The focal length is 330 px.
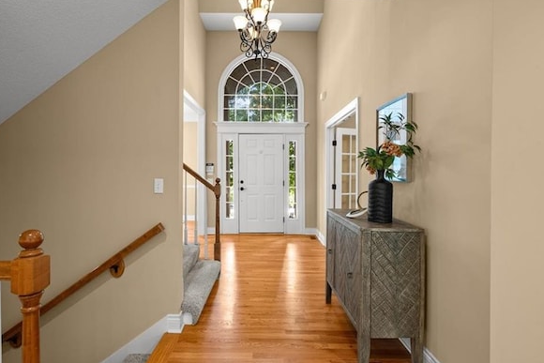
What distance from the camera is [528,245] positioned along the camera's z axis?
1558 millimetres

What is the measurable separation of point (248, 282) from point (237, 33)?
456cm

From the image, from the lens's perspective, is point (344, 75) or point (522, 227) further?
point (344, 75)

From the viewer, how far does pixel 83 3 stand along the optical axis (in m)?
2.04

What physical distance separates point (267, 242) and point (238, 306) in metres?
2.54

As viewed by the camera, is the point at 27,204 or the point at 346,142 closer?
the point at 27,204

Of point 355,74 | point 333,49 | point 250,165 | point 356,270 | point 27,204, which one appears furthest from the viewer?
point 250,165

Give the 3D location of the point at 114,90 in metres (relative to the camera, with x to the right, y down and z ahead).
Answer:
(-1.19, -0.69, 2.47)

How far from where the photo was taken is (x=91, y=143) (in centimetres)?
248

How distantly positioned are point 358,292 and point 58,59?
2.57 meters

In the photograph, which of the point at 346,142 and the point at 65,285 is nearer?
the point at 65,285

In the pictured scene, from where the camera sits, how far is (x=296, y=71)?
20.1 ft

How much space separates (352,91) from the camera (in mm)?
3770

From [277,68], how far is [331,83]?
162cm

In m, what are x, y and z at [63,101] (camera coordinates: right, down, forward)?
(-1.59, -0.61, 2.46)

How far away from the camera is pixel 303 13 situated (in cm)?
544

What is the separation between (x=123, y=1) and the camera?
2.20m

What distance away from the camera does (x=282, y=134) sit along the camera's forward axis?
20.1 feet

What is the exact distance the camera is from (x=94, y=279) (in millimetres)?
2491

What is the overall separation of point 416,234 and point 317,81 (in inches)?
179

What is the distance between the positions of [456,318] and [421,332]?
310 mm

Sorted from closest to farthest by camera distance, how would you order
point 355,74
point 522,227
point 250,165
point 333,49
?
point 522,227 → point 355,74 → point 333,49 → point 250,165

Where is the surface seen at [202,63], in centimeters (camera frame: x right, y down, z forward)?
(-121, -205, 566)
